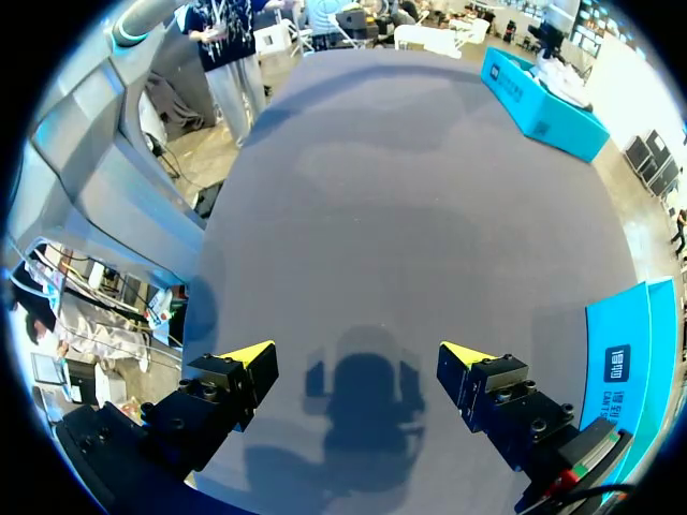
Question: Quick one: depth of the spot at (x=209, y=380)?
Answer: 2.5 in.

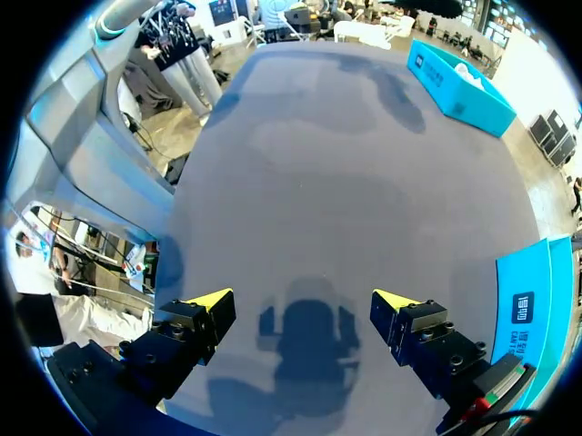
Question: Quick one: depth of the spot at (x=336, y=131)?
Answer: 13.5 in.

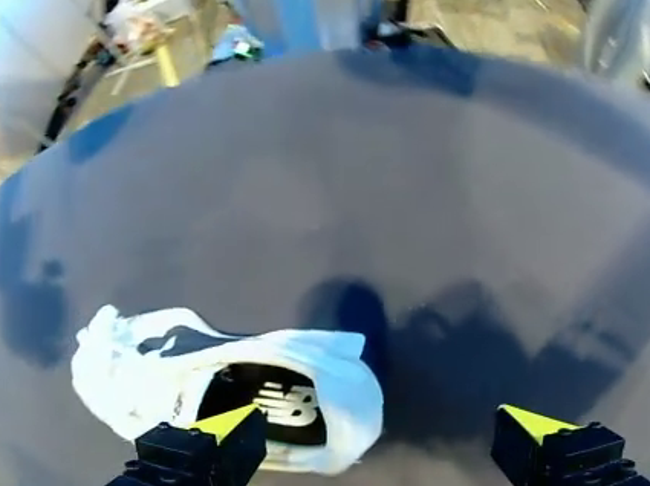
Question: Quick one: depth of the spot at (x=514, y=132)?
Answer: 10.6 in.

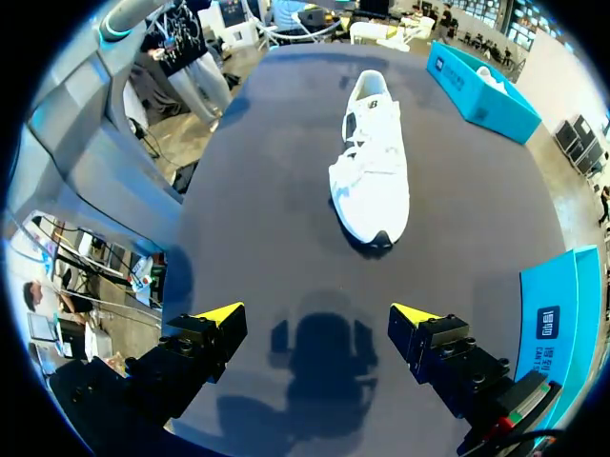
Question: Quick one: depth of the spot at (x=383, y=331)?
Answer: 8.9 in.

